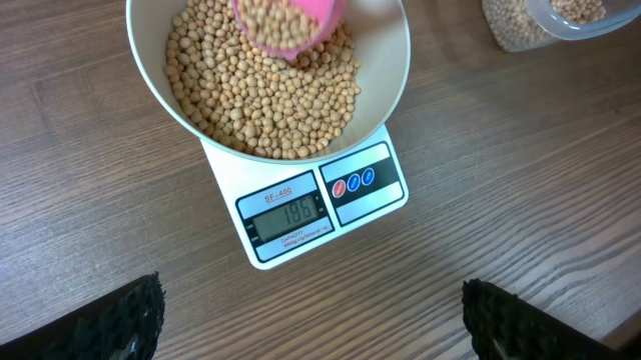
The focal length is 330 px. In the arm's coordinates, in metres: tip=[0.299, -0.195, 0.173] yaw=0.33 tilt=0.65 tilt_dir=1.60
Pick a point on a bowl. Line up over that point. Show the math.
Bowl: at (402, 69)
Spot straight below the gripper: (271, 254)
Offset right in the picture ≈ 0.075 m
Offset up in the picture ≈ 0.126 m
Picture right, in the arm's axes = (cos(yaw), sin(yaw)) = (cos(0.33), sin(0.33)) = (0.946, 0.324)
Picture up, in the arm's axes = (-sin(yaw), cos(yaw)) = (-0.324, 0.946)
Move = offset right · picture right + offset up · picture up = 0.075 · (0.946, 0.324) + 0.126 · (-0.324, 0.946) = (0.030, 0.143) m
Target = tip + move = (0.299, -0.195) + (0.030, 0.143) = (0.329, -0.052) m
Length of the move = √(0.030² + 0.143²) = 0.146 m
Lined up already (within 0.02 m)? 0.146 ≥ 0.02, so no
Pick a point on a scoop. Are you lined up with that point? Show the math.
Scoop: at (290, 24)
Spot straight below the gripper: (271, 254)
Offset right in the picture ≈ 0.001 m
Offset up in the picture ≈ 0.147 m
Picture right, in the arm's axes = (cos(yaw), sin(yaw)) = (cos(0.33), sin(0.33)) = (0.946, 0.324)
Picture up, in the arm's axes = (-sin(yaw), cos(yaw)) = (-0.324, 0.946)
Move = offset right · picture right + offset up · picture up = 0.001 · (0.946, 0.324) + 0.147 · (-0.324, 0.946) = (-0.047, 0.139) m
Target = tip + move = (0.299, -0.195) + (-0.047, 0.139) = (0.252, -0.056) m
Length of the move = √((-0.047)² + 0.139²) = 0.147 m
Lined up (within 0.02 m)? 0.147 ≥ 0.02, so no
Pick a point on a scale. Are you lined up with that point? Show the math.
Scale: at (376, 204)
Spot straight below the gripper: (271, 254)
Offset right in the picture ≈ 0.090 m
Offset up in the picture ≈ 0.042 m
Picture right, in the arm's axes = (cos(yaw), sin(yaw)) = (cos(0.33), sin(0.33)) = (0.946, 0.324)
Picture up, in the arm's axes = (-sin(yaw), cos(yaw)) = (-0.324, 0.946)
Move = offset right · picture right + offset up · picture up = 0.090 · (0.946, 0.324) + 0.042 · (-0.324, 0.946) = (0.072, 0.069) m
Target = tip + move = (0.299, -0.195) + (0.072, 0.069) = (0.371, -0.126) m
Length of the move = √(0.072² + 0.069²) = 0.100 m
Lined up (within 0.02 m)? 0.100 ≥ 0.02, so no
